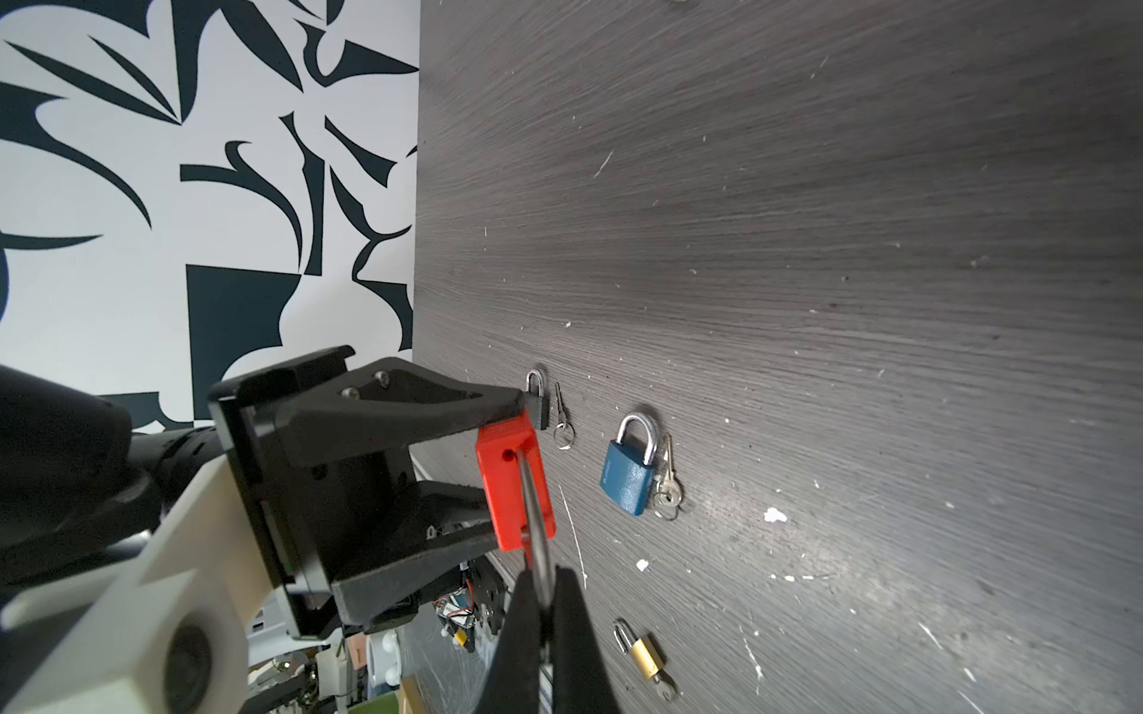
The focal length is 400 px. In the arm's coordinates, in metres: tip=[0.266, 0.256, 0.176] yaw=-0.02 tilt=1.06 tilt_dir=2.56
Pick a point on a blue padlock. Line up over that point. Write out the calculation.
Blue padlock: at (628, 469)
Spot straight below the gripper: (832, 479)
Offset right in the picture ≈ -0.113 m
Offset up in the picture ≈ -0.016 m (measured in the arm's xy plane; from this camera angle, the point appears above the landing spot)
Picture right, in the arm's axes = (cos(yaw), sin(yaw)) = (cos(-0.02), sin(-0.02)) = (1.000, -0.020)
Picture up, in the arm's axes = (-sin(yaw), cos(yaw)) = (0.020, 1.000)
Move = offset right × picture right + offset up × picture up = -0.113 × (1.000, -0.020) + (-0.016) × (0.020, 1.000) = (-0.113, -0.014) m
Goal = tip + move = (0.266, 0.256) + (-0.113, -0.014) = (0.153, 0.242) m
Distance to move = √((-0.113)² + (-0.014)²) = 0.114 m
Lined up already (within 0.02 m)? 0.114 ≥ 0.02, so no
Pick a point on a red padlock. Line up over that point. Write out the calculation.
Red padlock: at (506, 437)
Spot straight below the gripper: (832, 479)
Offset right in the picture ≈ -0.037 m
Offset up in the picture ≈ 0.027 m
Picture right, in the arm's axes = (cos(yaw), sin(yaw)) = (cos(-0.02), sin(-0.02)) = (1.000, -0.020)
Picture up, in the arm's axes = (-sin(yaw), cos(yaw)) = (0.020, 1.000)
Move = offset right × picture right + offset up × picture up = -0.037 × (1.000, -0.020) + 0.027 × (0.020, 1.000) = (-0.036, 0.028) m
Goal = tip + move = (0.266, 0.256) + (-0.036, 0.028) = (0.230, 0.284) m
Distance to move = √((-0.036)² + 0.028²) = 0.046 m
Lined up already (within 0.02 m)? 0.046 ≥ 0.02, so no
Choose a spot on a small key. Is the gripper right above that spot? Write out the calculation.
Small key: at (565, 435)
Spot straight below the gripper: (832, 479)
Offset right in the picture ≈ -0.198 m
Offset up in the picture ≈ -0.006 m (measured in the arm's xy plane; from this camera angle, the point appears above the landing spot)
Picture right, in the arm's axes = (cos(yaw), sin(yaw)) = (cos(-0.02), sin(-0.02)) = (1.000, -0.020)
Picture up, in the arm's axes = (-sin(yaw), cos(yaw)) = (0.020, 1.000)
Move = offset right × picture right + offset up × picture up = -0.198 × (1.000, -0.020) + (-0.006) × (0.020, 1.000) = (-0.198, -0.002) m
Goal = tip + move = (0.266, 0.256) + (-0.198, -0.002) = (0.068, 0.254) m
Distance to move = √((-0.198)² + (-0.002)²) = 0.198 m
Lined up (within 0.02 m)? 0.198 ≥ 0.02, so no
